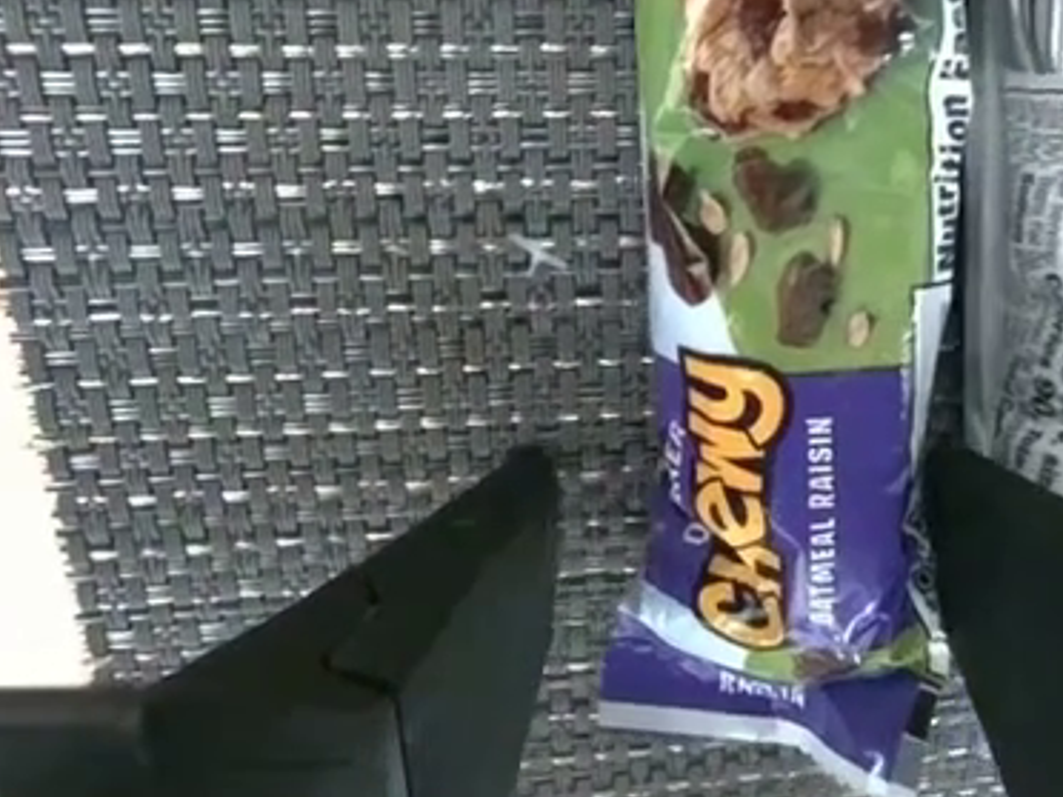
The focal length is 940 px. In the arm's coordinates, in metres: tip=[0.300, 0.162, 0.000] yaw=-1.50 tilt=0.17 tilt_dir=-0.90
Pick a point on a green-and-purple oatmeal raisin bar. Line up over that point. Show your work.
Green-and-purple oatmeal raisin bar: pixel (781, 289)
Where the gripper would land: (762, 494)
Gap right in the image ≈ -0.002 m
Gap up in the image ≈ 0.028 m
Image right, in the arm's axes = (cos(yaw), sin(yaw)) = (cos(-1.50), sin(-1.50)) = (0.071, -0.997)
Image up, in the arm's axes = (-sin(yaw), cos(yaw)) = (0.997, 0.071)
Move = gap right × image right + gap up × image up = -0.002 × (0.071, -0.997) + 0.028 × (0.997, 0.071) = (0.028, 0.004) m
Target = tip + move = (0.300, 0.162) + (0.028, 0.004) = (0.328, 0.166) m
Length of the move = √(0.028² + 0.004²) = 0.028 m
Lined up to begin with (within 0.02 m)? 0.028 ≥ 0.02, so no
